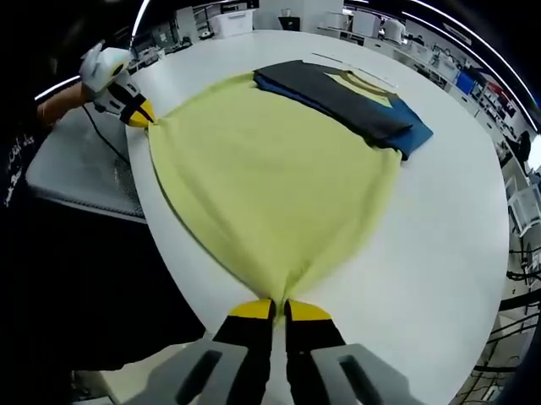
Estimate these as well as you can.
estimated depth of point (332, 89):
232 millimetres
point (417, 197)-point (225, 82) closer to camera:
point (417, 197)
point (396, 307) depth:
112 millimetres
